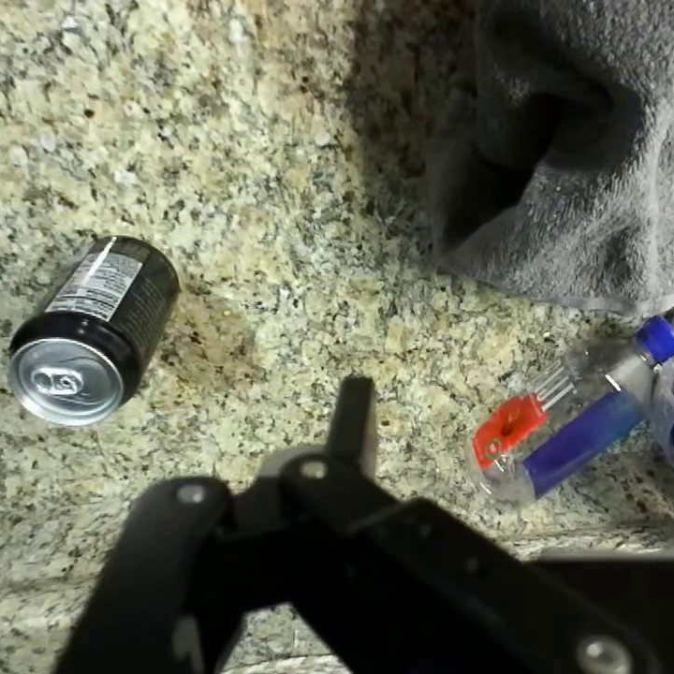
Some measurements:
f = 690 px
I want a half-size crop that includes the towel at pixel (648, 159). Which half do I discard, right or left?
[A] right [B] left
B
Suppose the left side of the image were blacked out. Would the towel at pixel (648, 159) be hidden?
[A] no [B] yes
A
